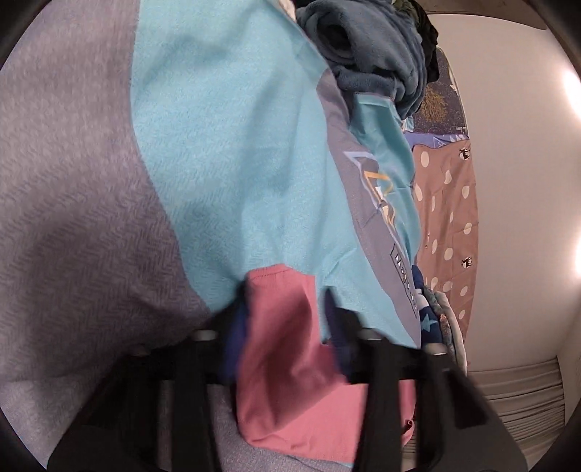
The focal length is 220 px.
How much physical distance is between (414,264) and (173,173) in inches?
28.13

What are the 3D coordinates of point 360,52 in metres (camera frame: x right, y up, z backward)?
(0.116, 0.291, -0.249)

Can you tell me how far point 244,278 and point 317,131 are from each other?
17.5cm

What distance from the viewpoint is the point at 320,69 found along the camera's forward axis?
0.785 ft

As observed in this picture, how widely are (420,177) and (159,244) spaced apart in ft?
2.961

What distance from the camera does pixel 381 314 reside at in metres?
0.282

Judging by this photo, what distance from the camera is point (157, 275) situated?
7.1 cm

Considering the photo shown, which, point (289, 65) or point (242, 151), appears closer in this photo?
point (242, 151)

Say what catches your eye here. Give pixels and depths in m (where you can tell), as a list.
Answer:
- pale wall [515,145]
- pink sleeve cuff [281,309]: 0.122 m

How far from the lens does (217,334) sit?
8.3 cm

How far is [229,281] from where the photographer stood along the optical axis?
0.104 meters

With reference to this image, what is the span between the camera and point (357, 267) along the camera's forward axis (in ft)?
0.872

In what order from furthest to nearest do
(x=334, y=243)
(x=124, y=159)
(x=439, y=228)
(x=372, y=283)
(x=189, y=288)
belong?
(x=439, y=228)
(x=372, y=283)
(x=334, y=243)
(x=189, y=288)
(x=124, y=159)

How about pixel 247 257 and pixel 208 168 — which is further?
pixel 247 257

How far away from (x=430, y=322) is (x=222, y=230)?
534 mm

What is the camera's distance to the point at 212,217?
0.299ft

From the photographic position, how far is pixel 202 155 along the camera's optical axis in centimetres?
8.4

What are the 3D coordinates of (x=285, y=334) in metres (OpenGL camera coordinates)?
(-0.001, -0.057, -0.119)
